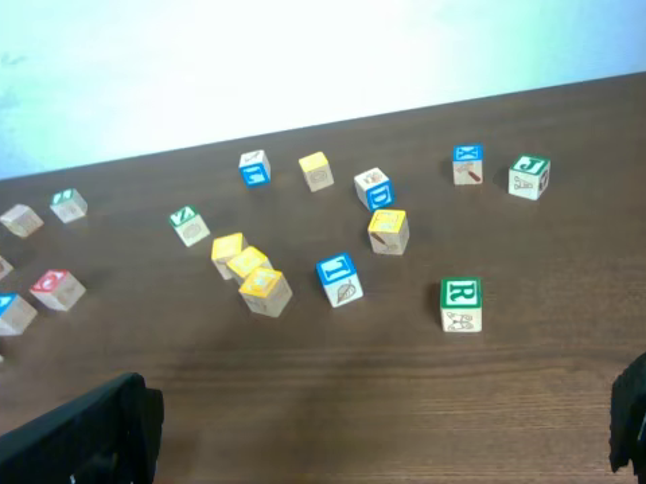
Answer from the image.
- Along the horizontal axis of the image, is the block @ (462, 288) left or right of the small cube @ (7, 315)?
- right
- Is the block @ (462, 288) small enough across to fit between gripper fingers set to 70 millimeters?
- yes
